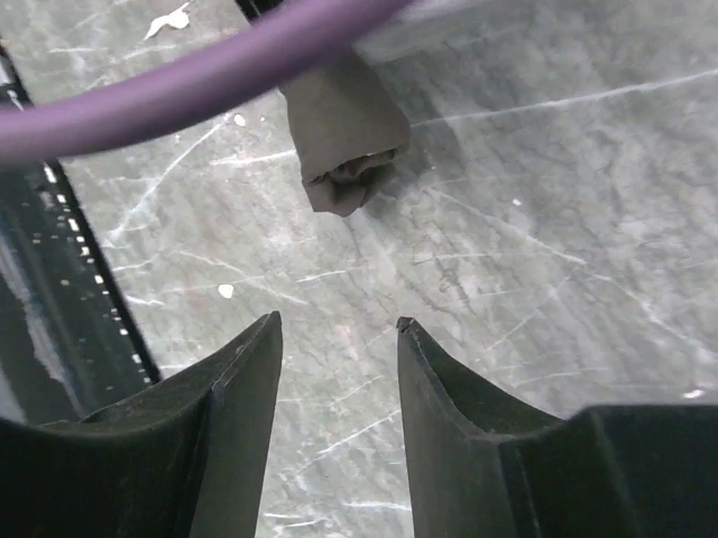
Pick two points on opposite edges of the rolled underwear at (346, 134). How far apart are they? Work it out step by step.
Actual size ≈ 5.6 cm
Edges: (298, 156), (401, 110)
Apparent size = √((401 - 298)² + (156 - 110)²) = 113 px
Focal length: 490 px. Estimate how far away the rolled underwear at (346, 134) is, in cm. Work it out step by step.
Distance from the camera = focal length · actual size / apparent size = 490 · 5.6 / 113 = 24.3 cm
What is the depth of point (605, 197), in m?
0.247
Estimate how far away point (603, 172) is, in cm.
24.6
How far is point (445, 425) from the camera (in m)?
0.071
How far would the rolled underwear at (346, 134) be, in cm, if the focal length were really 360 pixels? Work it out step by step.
Distance from the camera = focal length · actual size / apparent size = 360 · 5.6 / 113 = 17.8 cm
